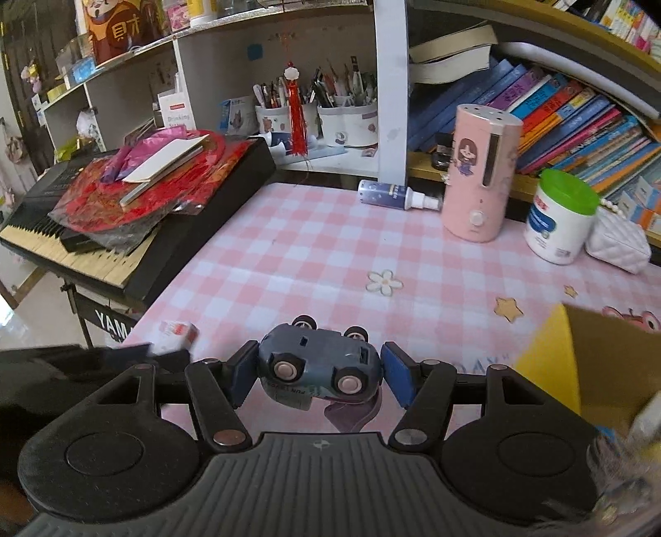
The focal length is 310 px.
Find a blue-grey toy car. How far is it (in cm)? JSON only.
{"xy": [306, 362], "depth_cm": 11.6}
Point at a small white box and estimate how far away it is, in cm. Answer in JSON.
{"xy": [175, 107], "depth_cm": 57.0}
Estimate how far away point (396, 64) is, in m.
0.313
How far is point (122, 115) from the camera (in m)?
0.699
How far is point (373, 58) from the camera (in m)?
0.528
